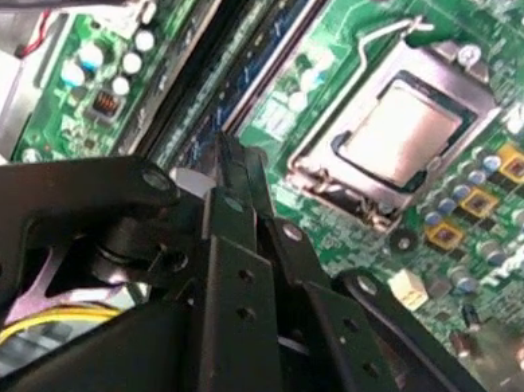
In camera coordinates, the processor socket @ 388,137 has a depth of 19 centimetres.
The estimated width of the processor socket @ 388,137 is 7 centimetres.
